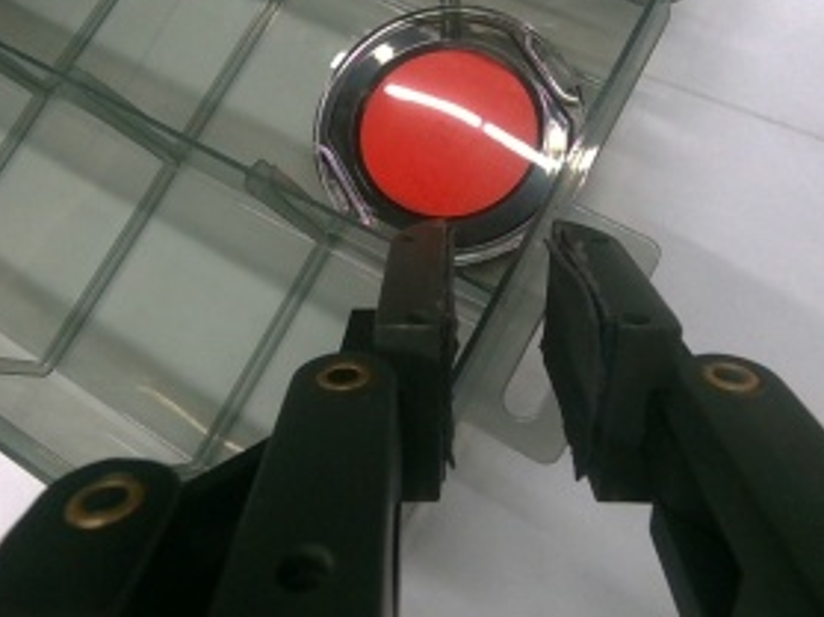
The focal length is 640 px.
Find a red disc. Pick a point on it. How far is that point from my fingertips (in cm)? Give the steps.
Where the fingertips would meet: at (498, 312), depth ≈ 11.2 cm
Red disc: at (450, 122), depth ≈ 14.2 cm
Ahead = object depth - fingertip depth = 14.2 - 11.2 = 3.0 cm
Right of the fingertips ≈ -0.8 cm
Down from the fingertips ≈ -4.0 cm
Total distance = √(ahead² + right² + down²) = √(3.0² + (-0.8)² + (-4.0)²) = 5.1 cm
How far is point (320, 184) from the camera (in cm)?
15.5
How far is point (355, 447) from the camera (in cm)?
6.1
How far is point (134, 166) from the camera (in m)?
0.165
